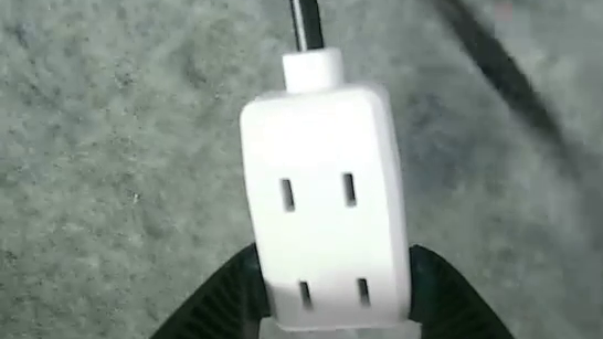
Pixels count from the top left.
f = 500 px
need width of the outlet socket approximately 0.033 m
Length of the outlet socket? approximately 0.053 m
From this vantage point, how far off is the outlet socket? approximately 0.105 m
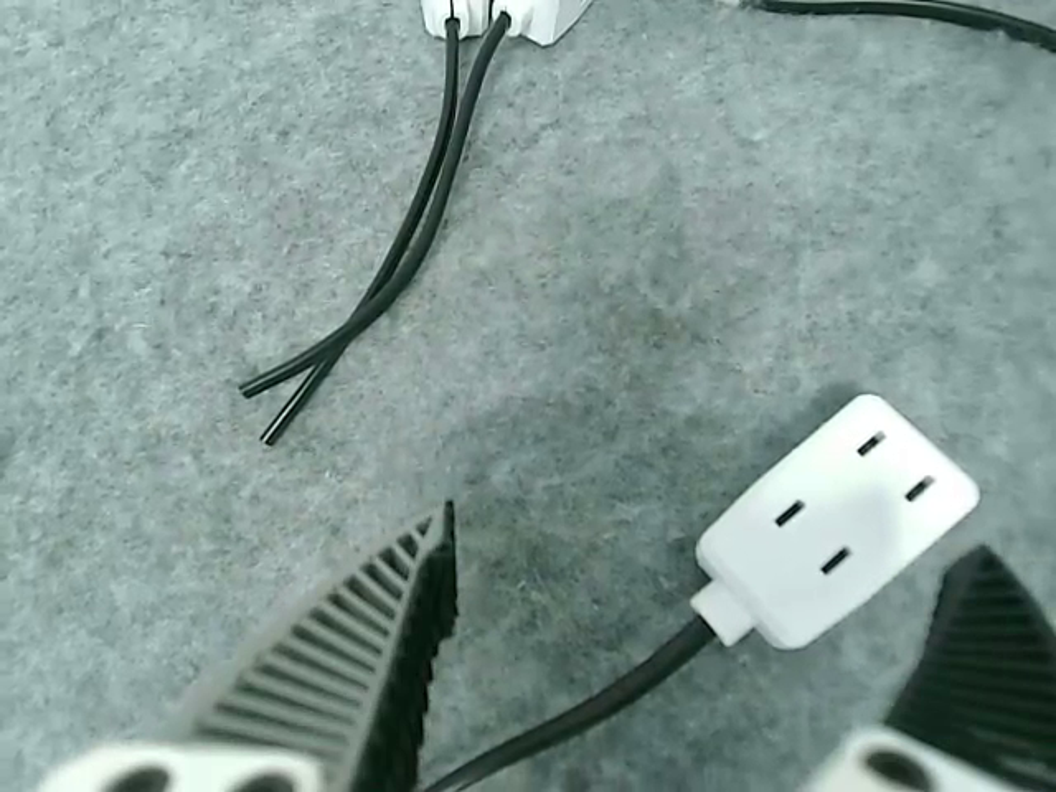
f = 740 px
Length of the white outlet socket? approximately 0.050 m
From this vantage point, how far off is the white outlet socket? approximately 0.146 m
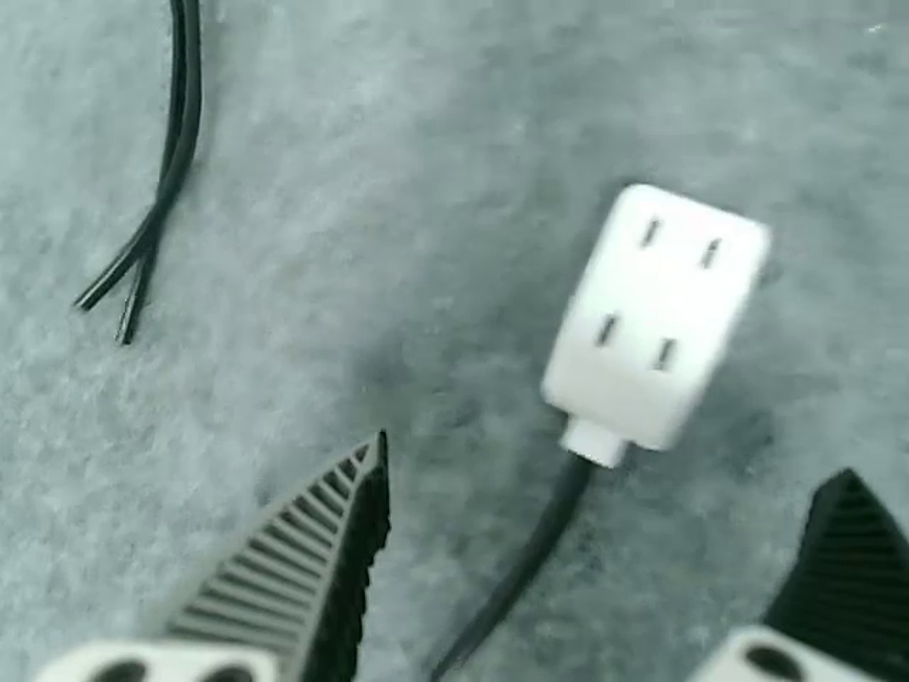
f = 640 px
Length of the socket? approximately 0.057 m
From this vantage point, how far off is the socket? approximately 0.129 m
